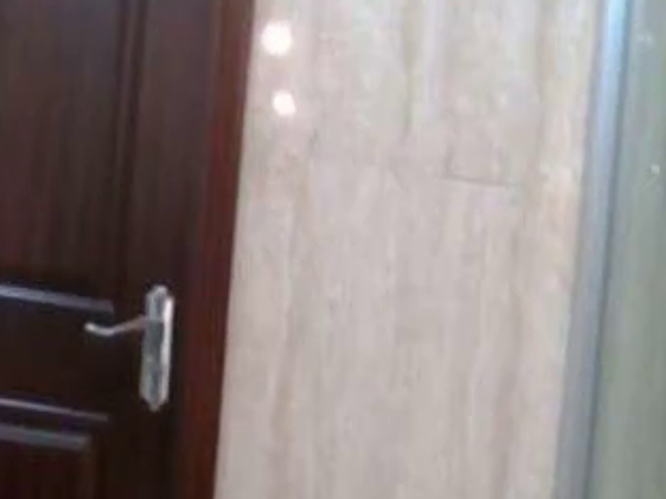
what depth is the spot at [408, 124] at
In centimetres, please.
Estimated at 104.8 centimetres.

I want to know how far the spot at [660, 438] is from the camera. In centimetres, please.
Maybe 84.2 centimetres.

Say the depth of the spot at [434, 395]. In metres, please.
Roughly 1.024 metres.

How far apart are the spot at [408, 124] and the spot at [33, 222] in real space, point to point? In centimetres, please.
Estimated: 60.0 centimetres.

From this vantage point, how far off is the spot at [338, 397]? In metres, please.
Somewhere near 1.012 metres.

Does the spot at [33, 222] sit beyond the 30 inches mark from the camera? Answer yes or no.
Yes.

